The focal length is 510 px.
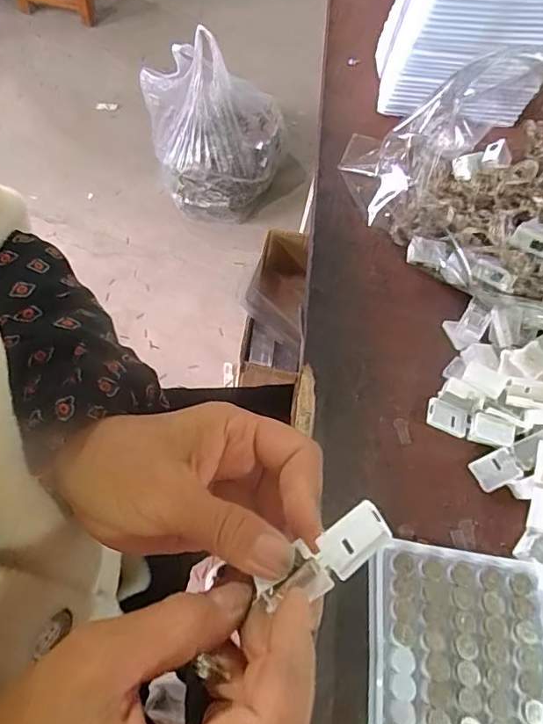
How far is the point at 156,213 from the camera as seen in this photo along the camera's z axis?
1260 mm

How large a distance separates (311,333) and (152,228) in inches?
38.34

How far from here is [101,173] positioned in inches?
52.10

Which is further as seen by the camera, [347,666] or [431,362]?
[431,362]

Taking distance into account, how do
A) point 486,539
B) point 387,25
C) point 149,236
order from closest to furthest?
point 486,539
point 387,25
point 149,236

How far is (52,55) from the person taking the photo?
1.506m

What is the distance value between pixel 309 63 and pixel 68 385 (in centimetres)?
163.4

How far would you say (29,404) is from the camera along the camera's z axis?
0.236 meters

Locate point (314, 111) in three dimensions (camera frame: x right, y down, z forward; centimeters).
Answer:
(12.3, -77.7, 152.4)

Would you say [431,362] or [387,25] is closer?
[431,362]

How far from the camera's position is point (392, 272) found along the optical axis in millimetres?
422

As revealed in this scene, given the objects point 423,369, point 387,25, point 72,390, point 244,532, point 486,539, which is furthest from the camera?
point 387,25

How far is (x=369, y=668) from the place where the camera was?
0.307 meters

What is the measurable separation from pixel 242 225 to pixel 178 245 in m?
0.174

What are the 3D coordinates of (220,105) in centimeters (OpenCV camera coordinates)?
(-12.5, -60.5, 113.7)

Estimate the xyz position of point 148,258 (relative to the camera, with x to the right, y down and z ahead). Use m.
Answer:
(-0.317, -0.266, 1.239)

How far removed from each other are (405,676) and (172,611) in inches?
6.72

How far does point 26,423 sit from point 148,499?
0.242ft

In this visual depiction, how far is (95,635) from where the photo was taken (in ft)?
0.588

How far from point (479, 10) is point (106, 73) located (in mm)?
1432

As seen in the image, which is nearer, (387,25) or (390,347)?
(390,347)

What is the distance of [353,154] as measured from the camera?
453 millimetres
